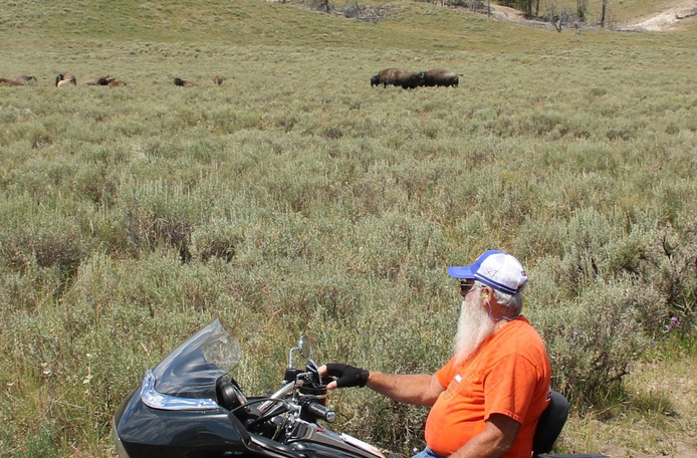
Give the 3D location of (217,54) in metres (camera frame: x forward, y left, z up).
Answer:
(58.59, 7.18, 9.83)

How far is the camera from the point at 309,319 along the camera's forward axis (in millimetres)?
7201

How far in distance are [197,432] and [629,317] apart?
14.1 feet

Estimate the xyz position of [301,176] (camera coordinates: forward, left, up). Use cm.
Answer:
(1336, 57, 69)

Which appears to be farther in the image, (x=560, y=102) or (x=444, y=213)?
(x=560, y=102)

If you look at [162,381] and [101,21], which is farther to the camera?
[101,21]

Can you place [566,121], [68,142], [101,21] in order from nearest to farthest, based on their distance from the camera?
[68,142] → [566,121] → [101,21]

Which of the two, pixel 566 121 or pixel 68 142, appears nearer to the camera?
pixel 68 142

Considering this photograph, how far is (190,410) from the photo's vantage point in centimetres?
360

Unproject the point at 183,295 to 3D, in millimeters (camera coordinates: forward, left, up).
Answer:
(7802, 1201, -498)

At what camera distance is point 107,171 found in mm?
14349

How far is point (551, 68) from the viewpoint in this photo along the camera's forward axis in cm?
4857

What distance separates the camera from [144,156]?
1586cm

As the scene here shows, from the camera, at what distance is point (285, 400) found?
3.67 meters

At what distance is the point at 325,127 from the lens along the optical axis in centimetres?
2129

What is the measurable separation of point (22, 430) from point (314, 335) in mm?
1800

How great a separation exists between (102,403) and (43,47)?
63.2 m

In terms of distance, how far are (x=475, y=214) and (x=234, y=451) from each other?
7449mm

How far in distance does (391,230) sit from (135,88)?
24.9 meters

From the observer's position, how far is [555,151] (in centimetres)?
1622

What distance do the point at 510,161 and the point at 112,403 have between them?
10299 mm

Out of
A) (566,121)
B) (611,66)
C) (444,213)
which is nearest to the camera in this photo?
(444,213)

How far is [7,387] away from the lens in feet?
20.7
